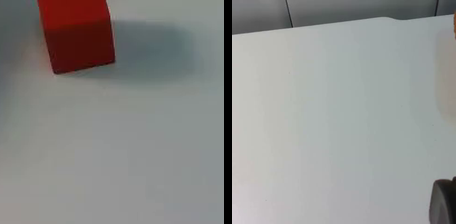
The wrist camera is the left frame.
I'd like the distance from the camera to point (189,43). 523 mm.
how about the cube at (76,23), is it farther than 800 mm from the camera No.
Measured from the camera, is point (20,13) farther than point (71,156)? Yes.
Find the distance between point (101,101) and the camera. 494 mm.
